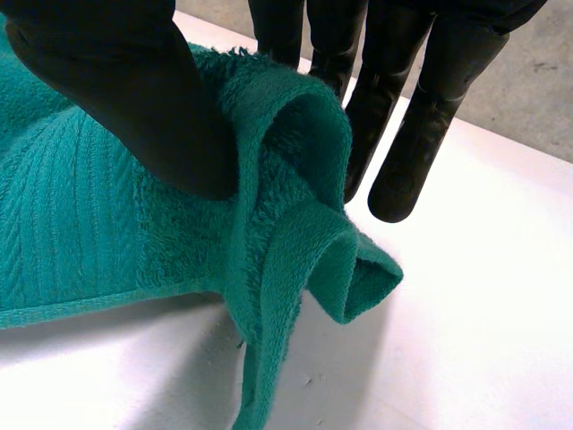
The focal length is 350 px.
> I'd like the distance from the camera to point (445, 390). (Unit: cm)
19.6 cm.
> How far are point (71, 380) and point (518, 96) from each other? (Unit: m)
0.633 m.
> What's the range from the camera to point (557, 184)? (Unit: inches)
17.1 in.
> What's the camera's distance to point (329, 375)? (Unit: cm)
19.0 cm.
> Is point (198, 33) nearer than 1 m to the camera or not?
Yes.
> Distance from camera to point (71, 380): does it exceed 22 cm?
No.
